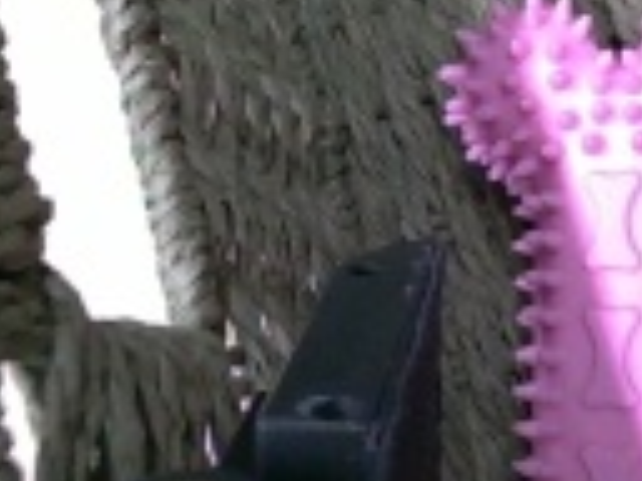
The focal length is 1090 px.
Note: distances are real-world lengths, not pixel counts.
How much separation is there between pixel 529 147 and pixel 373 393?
10.1 cm

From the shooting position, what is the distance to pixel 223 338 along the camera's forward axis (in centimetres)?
13.8

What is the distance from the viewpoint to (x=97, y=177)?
23.1 centimetres

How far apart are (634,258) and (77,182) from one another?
4.77 inches

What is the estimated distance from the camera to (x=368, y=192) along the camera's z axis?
0.662ft

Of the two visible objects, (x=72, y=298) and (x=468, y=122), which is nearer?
(x=72, y=298)

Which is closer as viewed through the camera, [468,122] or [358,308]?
[358,308]

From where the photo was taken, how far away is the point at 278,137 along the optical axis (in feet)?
0.596

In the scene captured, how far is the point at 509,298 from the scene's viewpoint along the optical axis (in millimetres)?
192

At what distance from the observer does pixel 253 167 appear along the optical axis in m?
0.169

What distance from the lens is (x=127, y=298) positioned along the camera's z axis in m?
0.226

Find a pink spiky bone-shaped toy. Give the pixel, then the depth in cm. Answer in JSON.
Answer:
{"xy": [619, 398], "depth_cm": 15.7}

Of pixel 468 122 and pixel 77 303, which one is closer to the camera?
pixel 77 303

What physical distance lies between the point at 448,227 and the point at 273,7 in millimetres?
51

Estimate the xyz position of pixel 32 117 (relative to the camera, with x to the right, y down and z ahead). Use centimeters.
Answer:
(-5.7, -2.5, 23.8)

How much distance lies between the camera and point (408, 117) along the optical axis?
20.1 centimetres

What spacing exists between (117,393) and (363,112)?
0.348 ft

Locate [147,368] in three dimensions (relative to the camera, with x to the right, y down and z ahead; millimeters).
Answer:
(-16, 12, 108)
